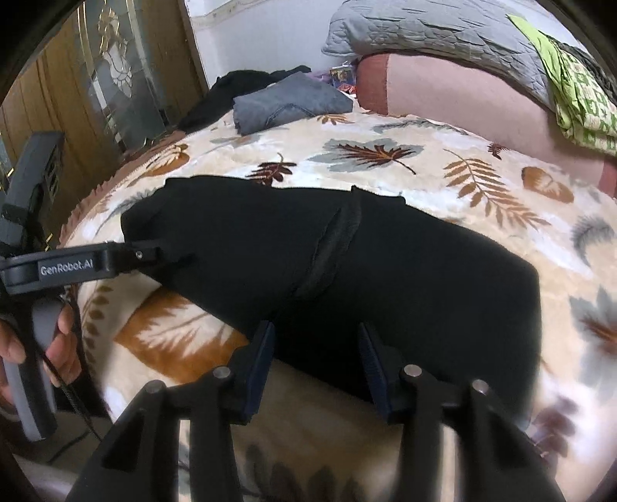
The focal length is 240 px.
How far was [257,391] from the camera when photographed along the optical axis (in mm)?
76

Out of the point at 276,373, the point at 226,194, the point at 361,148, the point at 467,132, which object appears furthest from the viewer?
the point at 467,132

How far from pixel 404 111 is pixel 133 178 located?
656 mm

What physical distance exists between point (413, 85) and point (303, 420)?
629 millimetres

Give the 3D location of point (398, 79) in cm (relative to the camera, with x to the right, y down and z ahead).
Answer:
(20.2, -44.2, 40.8)

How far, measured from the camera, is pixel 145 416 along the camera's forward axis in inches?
1.93

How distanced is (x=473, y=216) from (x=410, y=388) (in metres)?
0.210

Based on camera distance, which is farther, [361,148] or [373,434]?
[361,148]

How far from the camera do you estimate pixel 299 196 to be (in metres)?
0.205

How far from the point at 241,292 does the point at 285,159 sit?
0.231m

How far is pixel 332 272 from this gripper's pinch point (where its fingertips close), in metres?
0.035

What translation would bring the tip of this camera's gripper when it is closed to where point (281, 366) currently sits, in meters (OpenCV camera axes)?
(-0.021, 0.025, 0.008)

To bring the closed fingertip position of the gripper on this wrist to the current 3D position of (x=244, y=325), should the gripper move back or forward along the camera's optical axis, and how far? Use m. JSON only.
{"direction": "forward", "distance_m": 0.024}

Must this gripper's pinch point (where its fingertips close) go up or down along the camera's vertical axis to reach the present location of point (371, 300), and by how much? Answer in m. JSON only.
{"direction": "up", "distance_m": 0.019}

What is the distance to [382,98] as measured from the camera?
45.8 centimetres

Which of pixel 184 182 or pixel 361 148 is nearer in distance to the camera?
pixel 184 182

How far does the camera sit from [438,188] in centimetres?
23.7

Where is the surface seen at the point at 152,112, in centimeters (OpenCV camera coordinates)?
(-73.2, -69.7, 72.6)

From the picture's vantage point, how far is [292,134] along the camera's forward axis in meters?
0.376

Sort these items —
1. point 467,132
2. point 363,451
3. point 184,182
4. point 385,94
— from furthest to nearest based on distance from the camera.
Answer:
1. point 385,94
2. point 467,132
3. point 184,182
4. point 363,451

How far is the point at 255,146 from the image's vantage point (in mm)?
350

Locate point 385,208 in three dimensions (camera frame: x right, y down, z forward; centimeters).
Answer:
(4.8, -3.8, 15.0)

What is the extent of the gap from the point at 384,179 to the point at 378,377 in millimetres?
234

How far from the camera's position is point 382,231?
5.46 inches

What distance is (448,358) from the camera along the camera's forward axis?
9.7 cm

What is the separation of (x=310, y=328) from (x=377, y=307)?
39 mm

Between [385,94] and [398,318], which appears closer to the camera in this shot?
[398,318]
